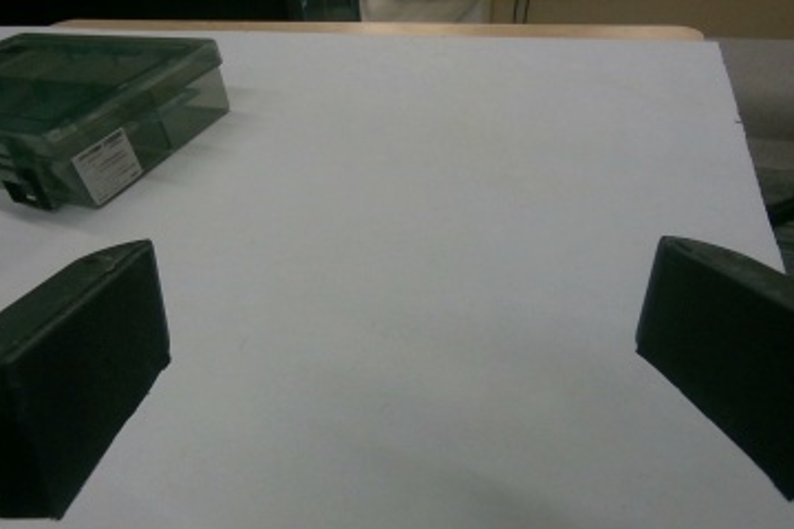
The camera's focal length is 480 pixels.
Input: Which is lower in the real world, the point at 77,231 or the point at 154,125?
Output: point at 77,231
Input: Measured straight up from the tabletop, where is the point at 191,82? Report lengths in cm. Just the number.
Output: 3.2
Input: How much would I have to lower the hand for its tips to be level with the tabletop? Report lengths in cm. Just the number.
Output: 5.3
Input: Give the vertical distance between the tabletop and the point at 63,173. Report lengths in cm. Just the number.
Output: 2.4
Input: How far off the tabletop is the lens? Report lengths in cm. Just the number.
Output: 13.4
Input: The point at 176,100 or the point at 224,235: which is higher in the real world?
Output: point at 176,100
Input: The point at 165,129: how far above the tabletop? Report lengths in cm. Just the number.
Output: 1.6
